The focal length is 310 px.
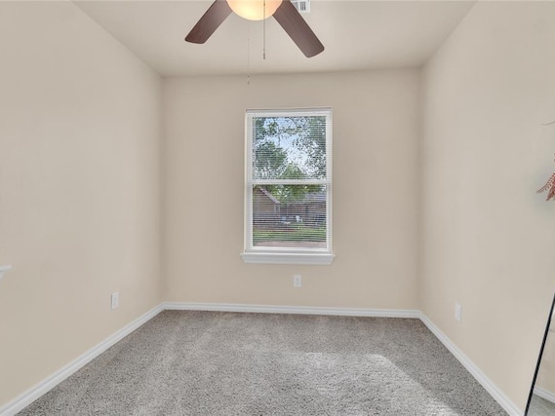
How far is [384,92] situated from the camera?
3053 mm

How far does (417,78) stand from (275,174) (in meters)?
1.70

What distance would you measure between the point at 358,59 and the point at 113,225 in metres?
2.61

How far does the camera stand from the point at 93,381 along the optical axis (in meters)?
1.97

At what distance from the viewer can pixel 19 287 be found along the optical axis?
1.71m

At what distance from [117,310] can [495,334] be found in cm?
272

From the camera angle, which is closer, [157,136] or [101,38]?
[101,38]

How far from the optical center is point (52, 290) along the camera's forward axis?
6.30 ft

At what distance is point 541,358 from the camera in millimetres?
1268

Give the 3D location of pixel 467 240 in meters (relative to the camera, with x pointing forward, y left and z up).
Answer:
(2.14, -1.34, -0.23)

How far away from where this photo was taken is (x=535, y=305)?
4.89ft

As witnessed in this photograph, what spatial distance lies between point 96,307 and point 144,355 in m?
0.51

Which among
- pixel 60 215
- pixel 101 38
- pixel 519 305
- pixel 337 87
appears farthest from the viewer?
pixel 337 87

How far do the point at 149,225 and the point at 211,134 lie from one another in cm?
112

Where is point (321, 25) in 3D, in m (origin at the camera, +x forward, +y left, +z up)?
(2.28, -0.33, 1.36)

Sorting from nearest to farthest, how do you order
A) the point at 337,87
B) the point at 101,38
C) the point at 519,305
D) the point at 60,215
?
the point at 519,305
the point at 60,215
the point at 101,38
the point at 337,87

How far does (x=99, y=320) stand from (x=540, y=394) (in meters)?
2.67

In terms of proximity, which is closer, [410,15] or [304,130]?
[410,15]

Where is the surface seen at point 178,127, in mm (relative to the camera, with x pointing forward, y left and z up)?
(3259, 1058, 862)

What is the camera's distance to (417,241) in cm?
305

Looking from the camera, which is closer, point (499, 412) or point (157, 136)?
point (499, 412)

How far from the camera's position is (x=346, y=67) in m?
3.00

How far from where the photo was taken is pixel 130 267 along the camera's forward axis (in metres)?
2.73
